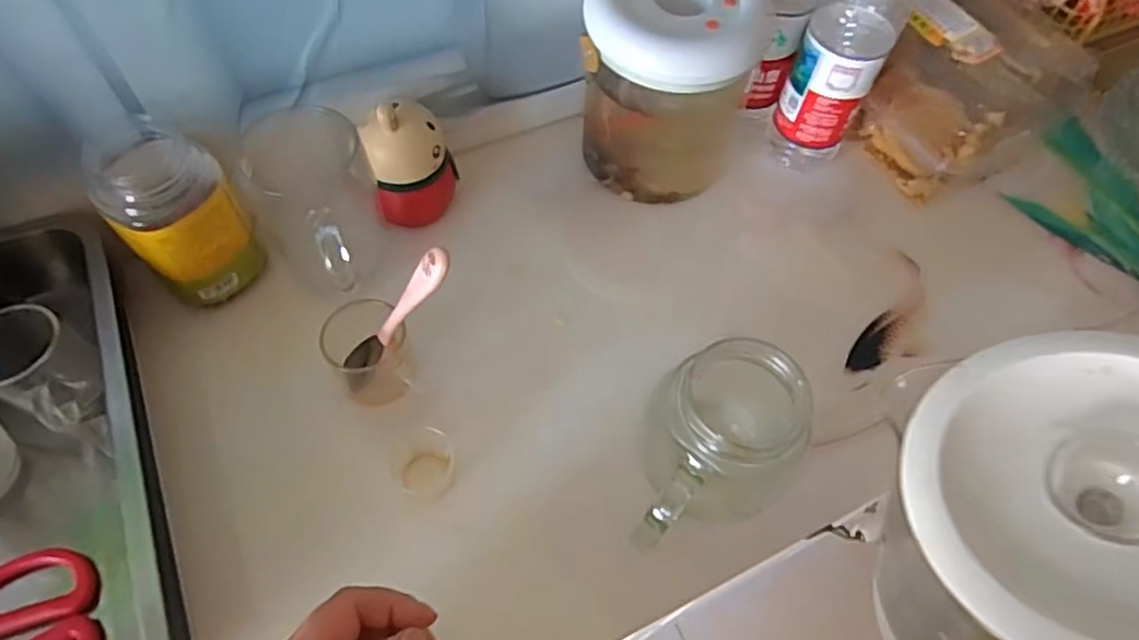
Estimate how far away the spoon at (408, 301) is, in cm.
43.3
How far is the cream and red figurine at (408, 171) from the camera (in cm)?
50.4
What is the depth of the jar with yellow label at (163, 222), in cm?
46.2
